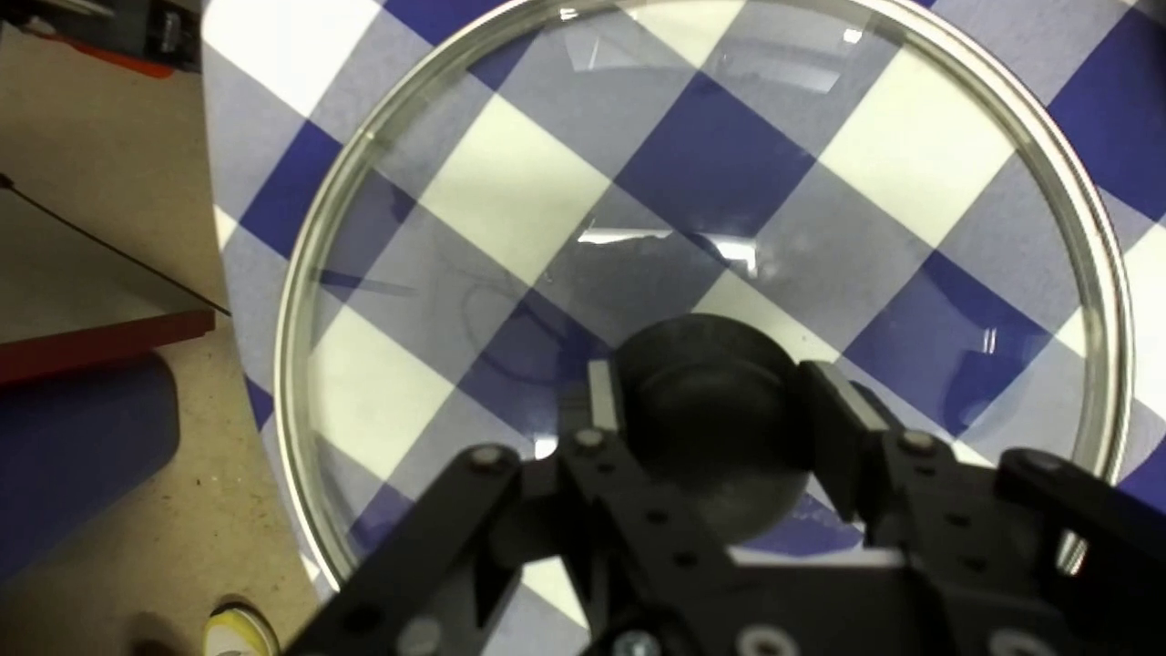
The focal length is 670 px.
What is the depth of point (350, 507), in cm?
22.8
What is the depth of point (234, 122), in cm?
21.0
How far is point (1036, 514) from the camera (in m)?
0.114
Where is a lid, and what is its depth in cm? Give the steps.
Pixel: (509, 191)
Edges: (283, 313), (1098, 202)
Apparent span = √((1098 - 283)² + (313 - 202)²) = 823 px
Physical span ≈ 23.8 cm
Depth = focal length · physical span / apparent span = 670 · 23.8 / 823 = 19.4 cm
